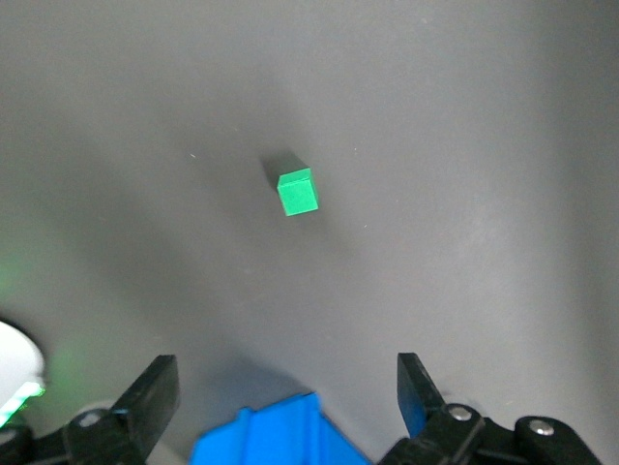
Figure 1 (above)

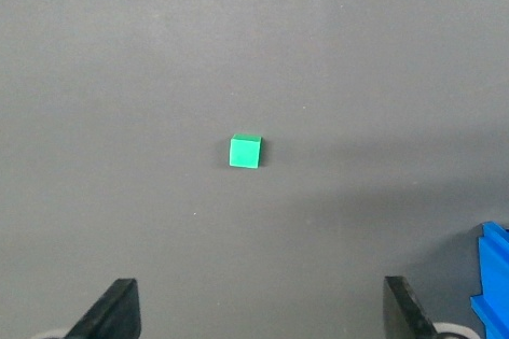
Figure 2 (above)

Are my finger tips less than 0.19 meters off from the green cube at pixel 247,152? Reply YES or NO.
NO

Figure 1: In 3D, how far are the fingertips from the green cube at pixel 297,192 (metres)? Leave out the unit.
0.259

